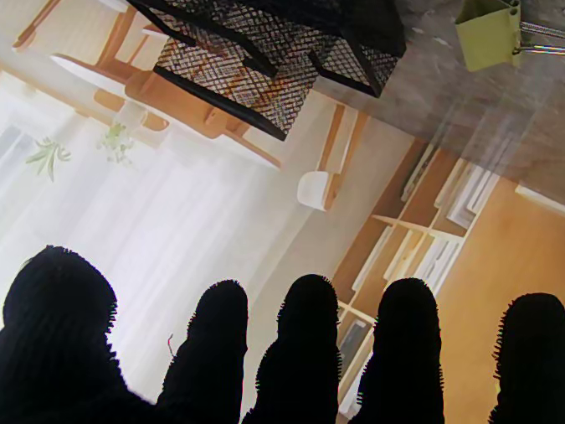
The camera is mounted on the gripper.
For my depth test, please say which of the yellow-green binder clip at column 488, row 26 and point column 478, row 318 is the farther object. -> Point column 478, row 318.
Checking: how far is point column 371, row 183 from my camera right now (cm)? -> Approximately 56.2 centimetres.
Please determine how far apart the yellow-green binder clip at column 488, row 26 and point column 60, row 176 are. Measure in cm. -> Approximately 58.1 centimetres.
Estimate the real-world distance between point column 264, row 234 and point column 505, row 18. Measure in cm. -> Approximately 38.3 centimetres.
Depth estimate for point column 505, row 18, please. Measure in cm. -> Approximately 22.1 centimetres.
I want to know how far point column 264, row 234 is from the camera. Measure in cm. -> Approximately 56.3 centimetres.
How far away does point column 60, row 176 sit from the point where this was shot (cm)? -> Approximately 64.0 centimetres.
